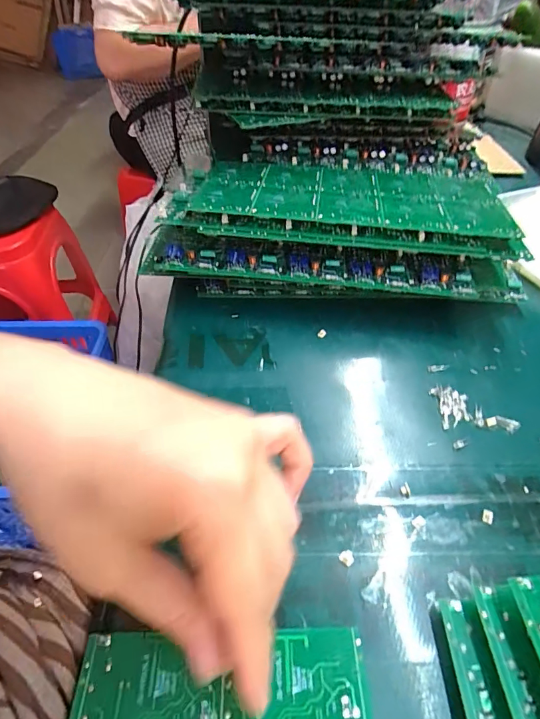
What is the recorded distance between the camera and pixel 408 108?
345 mm

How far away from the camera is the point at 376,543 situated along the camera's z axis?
0.195m

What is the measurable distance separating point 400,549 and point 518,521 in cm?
6.1

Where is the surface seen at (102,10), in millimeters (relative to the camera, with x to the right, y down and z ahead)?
(-326, -681, 795)

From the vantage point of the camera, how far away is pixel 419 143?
1.314ft

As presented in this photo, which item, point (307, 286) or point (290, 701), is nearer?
point (290, 701)

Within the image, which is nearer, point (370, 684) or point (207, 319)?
point (370, 684)

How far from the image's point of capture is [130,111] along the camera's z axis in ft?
3.332

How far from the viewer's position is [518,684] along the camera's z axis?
0.474ft

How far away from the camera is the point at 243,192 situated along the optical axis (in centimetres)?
30.5

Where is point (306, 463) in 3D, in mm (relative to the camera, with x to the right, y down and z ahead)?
(16, 45, 175)

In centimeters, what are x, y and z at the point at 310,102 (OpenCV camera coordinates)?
(3.4, -21.6, 34.3)

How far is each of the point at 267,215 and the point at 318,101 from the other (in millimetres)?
140

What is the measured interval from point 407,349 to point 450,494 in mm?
106

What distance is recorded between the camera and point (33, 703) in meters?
0.222

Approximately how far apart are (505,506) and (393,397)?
81 millimetres

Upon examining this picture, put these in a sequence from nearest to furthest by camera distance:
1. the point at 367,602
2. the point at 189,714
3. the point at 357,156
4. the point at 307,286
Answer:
1. the point at 189,714
2. the point at 367,602
3. the point at 307,286
4. the point at 357,156

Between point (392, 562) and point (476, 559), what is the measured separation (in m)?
0.039

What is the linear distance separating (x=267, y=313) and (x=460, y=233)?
0.143 m

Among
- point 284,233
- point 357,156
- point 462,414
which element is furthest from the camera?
point 357,156

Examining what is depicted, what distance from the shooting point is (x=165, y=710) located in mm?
147

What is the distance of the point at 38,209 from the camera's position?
93.7 cm

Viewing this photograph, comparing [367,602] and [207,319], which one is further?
[207,319]
